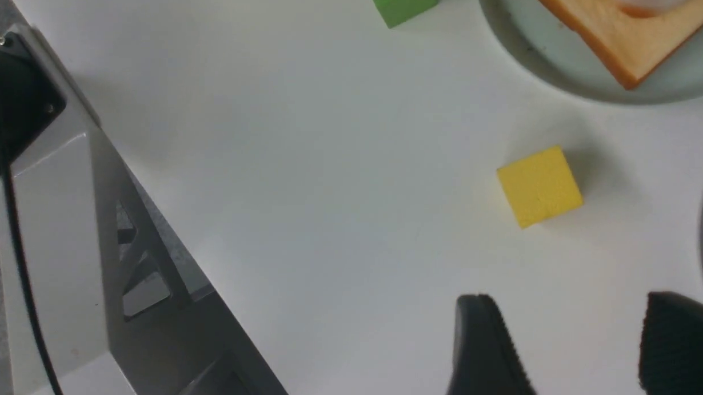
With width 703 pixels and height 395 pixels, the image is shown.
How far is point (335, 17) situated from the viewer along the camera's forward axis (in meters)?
0.352

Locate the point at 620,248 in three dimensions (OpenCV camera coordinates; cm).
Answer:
(15.3, 2.9, 29.1)

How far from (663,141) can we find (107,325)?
465mm

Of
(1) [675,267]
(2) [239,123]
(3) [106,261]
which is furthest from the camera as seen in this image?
(3) [106,261]

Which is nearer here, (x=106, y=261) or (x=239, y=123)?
(x=239, y=123)

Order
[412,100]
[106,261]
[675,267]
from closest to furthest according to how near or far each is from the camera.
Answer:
[675,267]
[412,100]
[106,261]

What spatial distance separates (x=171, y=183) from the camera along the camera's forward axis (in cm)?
38.4

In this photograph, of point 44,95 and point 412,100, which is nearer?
point 412,100

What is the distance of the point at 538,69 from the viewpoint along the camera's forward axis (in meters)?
0.301

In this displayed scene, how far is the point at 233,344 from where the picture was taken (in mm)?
562

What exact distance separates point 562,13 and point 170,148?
27.7cm

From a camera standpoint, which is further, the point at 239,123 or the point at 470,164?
the point at 239,123

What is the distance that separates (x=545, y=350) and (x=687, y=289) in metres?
0.083

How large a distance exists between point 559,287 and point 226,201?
0.226 m

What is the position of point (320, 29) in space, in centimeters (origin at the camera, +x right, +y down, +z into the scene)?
(-2.1, -11.4, 35.5)

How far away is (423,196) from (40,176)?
303 mm

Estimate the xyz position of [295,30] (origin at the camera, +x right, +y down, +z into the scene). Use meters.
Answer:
(-0.039, -0.115, 0.361)

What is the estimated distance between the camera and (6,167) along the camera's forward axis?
1.314 feet

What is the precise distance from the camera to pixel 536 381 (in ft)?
0.985

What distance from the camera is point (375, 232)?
1.100 feet

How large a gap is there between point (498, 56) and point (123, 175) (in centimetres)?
31.2

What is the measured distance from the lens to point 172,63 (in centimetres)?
39.0

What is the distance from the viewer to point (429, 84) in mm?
330
